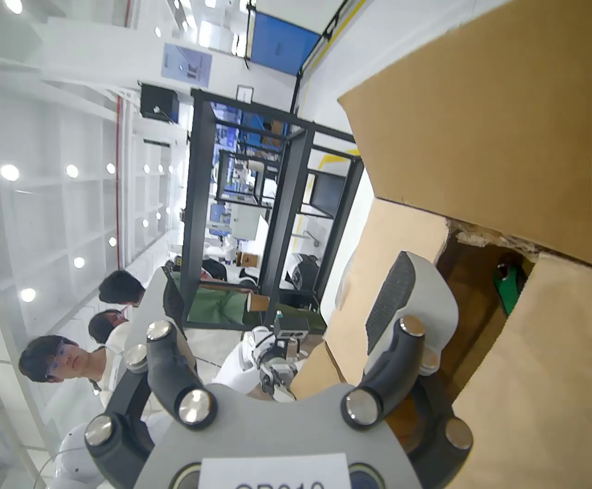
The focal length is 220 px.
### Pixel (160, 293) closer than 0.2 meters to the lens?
yes

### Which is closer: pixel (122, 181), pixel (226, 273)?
pixel (226, 273)

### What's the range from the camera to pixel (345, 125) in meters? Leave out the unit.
1.82

